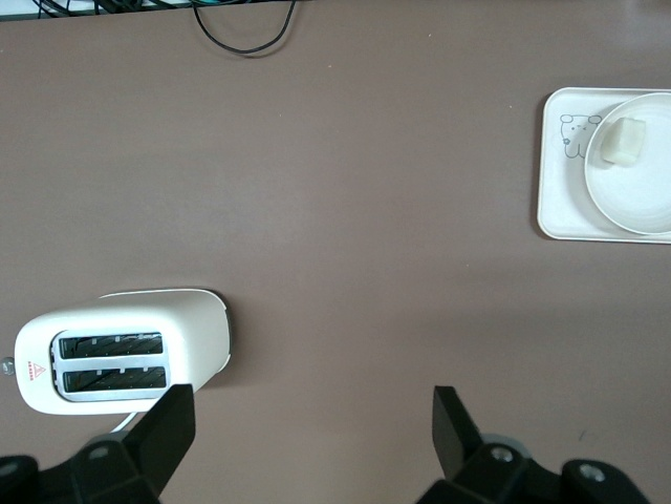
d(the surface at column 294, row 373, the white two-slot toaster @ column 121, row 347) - 247 millimetres
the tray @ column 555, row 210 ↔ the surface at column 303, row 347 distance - 432 millimetres
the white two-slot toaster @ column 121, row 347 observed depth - 526 millimetres
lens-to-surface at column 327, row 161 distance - 615 millimetres
